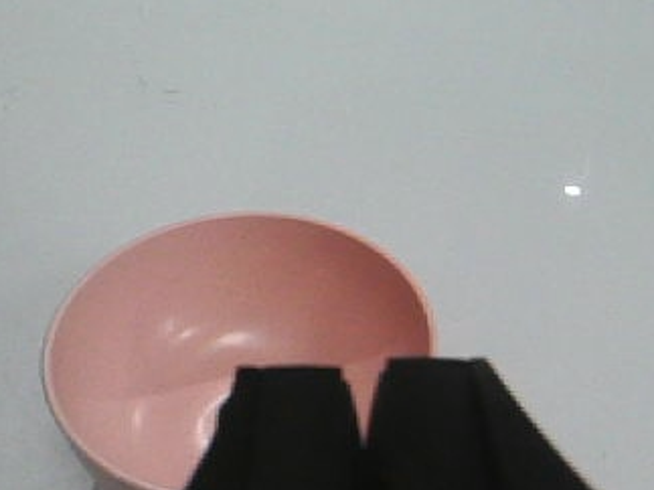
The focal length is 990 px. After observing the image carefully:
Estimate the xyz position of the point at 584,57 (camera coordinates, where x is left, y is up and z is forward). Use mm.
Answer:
(-161, 117, 615)

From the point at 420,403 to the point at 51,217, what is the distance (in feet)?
1.341

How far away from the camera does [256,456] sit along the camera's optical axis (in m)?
0.094

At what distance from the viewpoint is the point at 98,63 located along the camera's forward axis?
0.600 m

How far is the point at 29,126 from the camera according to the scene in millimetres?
546

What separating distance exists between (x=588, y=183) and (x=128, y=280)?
0.835 feet

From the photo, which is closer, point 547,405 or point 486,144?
point 547,405

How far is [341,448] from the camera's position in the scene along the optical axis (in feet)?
0.315

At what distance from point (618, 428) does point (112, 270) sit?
0.204 metres

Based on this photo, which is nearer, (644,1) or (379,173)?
(379,173)

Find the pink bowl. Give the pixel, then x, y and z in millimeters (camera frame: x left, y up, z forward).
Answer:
(207, 314), at (47, -27, 399)

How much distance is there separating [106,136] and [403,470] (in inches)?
18.51

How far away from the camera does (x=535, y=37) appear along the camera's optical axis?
634 millimetres

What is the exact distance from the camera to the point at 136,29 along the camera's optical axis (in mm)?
635

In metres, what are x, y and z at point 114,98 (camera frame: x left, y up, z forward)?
(0.122, 0.084, 0.570)

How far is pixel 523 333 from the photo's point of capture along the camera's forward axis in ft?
1.418

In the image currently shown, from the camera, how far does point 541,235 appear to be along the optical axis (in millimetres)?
482

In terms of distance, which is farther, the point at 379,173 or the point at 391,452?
the point at 379,173
